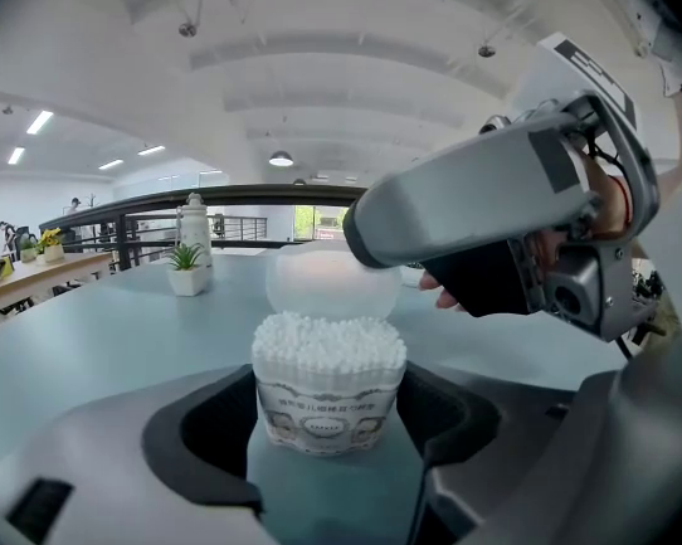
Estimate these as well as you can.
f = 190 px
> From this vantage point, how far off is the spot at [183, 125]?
I'd estimate 213.0 centimetres.
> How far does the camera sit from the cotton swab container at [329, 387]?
The cotton swab container at [329, 387] sits about 6.8 centimetres away.
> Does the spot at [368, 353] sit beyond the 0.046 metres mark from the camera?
Yes
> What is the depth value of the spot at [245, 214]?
It's 550.4 centimetres away.
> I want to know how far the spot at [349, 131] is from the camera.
The camera is 441.0 centimetres from the spot at [349, 131].
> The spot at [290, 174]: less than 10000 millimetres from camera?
Yes
